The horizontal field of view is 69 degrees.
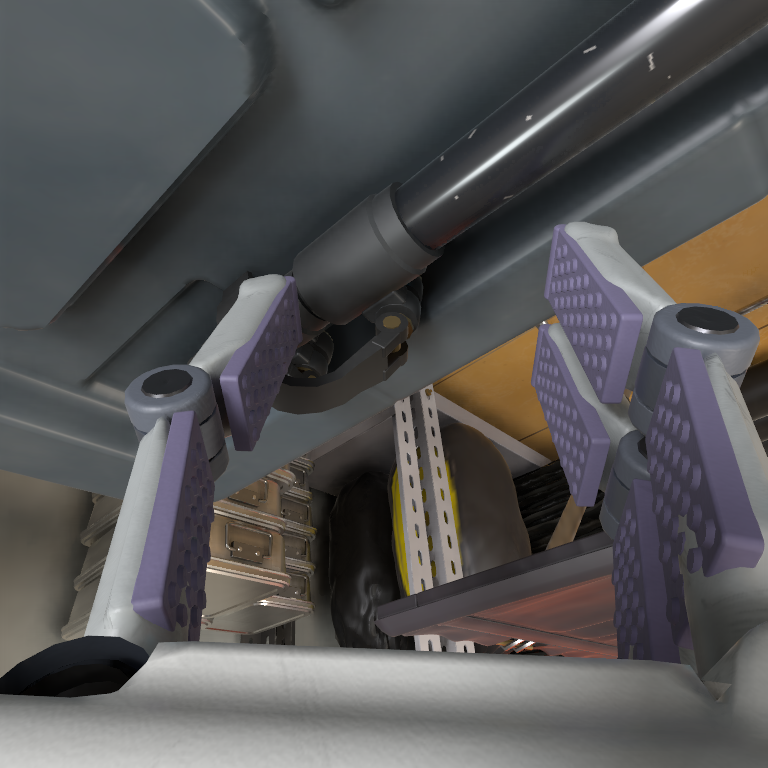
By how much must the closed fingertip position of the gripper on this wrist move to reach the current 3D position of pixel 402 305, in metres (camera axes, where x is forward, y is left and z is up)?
(0.026, 0.003, 0.012)

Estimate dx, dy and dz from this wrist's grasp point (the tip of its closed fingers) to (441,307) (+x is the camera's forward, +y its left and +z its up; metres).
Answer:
(0.040, -0.010, 0.013)

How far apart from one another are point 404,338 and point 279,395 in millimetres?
37

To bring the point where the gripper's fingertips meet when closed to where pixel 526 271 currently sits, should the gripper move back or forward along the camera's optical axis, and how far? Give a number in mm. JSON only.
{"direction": "forward", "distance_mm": 30}

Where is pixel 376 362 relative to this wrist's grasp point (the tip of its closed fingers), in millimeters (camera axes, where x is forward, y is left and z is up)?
(16, 10, -5)

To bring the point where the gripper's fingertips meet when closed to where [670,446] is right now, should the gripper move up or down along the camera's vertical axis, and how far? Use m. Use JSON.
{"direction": "down", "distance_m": 0.019}

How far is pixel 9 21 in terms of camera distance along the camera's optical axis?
0.342 feet

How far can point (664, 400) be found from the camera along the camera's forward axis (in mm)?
82

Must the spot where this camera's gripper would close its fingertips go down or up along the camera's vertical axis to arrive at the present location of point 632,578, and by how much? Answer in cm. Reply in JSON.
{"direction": "down", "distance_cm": 4.0}

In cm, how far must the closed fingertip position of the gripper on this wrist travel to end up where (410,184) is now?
4.0

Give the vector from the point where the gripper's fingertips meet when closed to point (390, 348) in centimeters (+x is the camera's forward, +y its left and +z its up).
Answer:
(1.6, 0.6, -0.1)

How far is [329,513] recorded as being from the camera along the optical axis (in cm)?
116.6

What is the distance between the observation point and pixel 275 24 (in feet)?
0.389

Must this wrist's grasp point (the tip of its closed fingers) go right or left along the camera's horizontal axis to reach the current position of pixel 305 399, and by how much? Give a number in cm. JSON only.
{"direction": "left", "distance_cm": 2.8}

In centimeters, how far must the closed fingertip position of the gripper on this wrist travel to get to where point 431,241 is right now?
2.8

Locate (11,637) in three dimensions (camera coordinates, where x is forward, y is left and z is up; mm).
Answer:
(672, 452, -308)

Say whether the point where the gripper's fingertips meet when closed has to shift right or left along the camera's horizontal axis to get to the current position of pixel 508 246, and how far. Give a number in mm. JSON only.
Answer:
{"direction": "right", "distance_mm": 27}

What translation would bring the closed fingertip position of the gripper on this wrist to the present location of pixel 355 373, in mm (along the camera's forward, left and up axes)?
(12, 15, -8)

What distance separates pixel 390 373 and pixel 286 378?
0.030m
